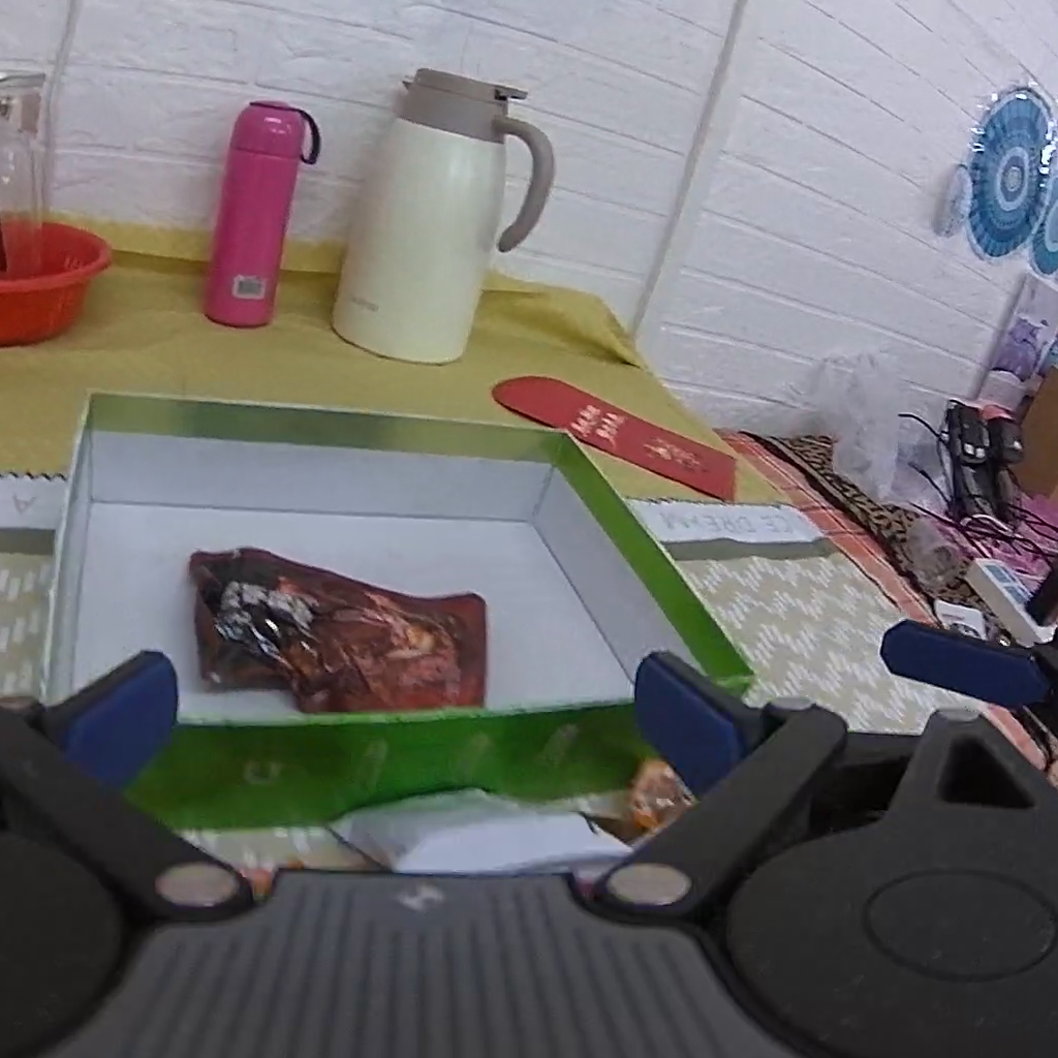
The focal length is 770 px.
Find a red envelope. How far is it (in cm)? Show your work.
Pixel: (621, 432)
Opposite edges: (501, 381), (736, 484)
Size in pixels = sqrt((736 - 501)**2 + (484 - 381)**2) = 257 px
Actual size ~ 23.0 cm
Distance = focal length * actual size / size in pixels = 770 * 23.0 / 257 = 68.9 cm
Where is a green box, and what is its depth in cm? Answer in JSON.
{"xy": [652, 551], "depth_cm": 37.6}
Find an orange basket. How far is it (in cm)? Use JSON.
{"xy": [4, 290], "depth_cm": 47.8}
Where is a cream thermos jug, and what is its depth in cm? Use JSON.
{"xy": [435, 220], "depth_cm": 63.2}
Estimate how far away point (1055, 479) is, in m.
1.13
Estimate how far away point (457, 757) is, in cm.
26.4
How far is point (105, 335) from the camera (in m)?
0.58
